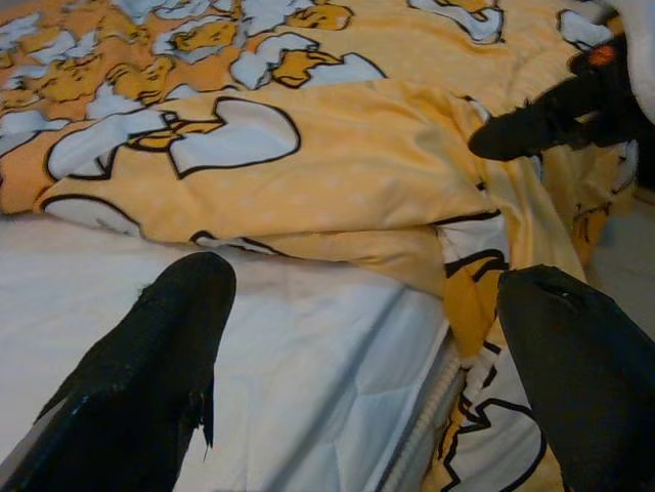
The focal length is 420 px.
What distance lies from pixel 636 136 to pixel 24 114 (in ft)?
2.435

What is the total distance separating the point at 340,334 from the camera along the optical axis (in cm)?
31.3

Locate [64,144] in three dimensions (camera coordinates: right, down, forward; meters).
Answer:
(-0.273, -0.108, 0.428)

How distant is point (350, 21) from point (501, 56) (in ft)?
0.808

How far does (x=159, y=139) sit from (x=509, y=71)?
0.402 metres

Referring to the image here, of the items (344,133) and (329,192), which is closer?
(329,192)

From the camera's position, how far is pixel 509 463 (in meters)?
0.373

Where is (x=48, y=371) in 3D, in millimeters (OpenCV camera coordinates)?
(-222, 96, 330)

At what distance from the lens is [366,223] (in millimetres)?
324

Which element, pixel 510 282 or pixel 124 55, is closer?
pixel 510 282

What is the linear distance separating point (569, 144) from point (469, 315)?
0.495 ft

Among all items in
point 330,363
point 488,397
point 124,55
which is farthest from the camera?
point 124,55

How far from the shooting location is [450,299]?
348 millimetres

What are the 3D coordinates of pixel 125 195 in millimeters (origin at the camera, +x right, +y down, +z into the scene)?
(-188, -49, 383)

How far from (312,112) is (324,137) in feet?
0.168

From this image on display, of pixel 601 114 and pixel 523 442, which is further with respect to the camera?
pixel 523 442

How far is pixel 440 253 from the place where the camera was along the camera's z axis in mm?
336

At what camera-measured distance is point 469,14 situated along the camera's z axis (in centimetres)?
59.4

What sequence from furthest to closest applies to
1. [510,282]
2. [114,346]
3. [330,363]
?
[330,363] > [510,282] > [114,346]

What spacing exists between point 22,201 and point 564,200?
606 millimetres

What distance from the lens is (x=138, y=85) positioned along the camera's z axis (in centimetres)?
61.7

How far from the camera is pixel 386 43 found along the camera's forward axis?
1.898 ft

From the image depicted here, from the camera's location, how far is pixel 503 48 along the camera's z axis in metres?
0.531
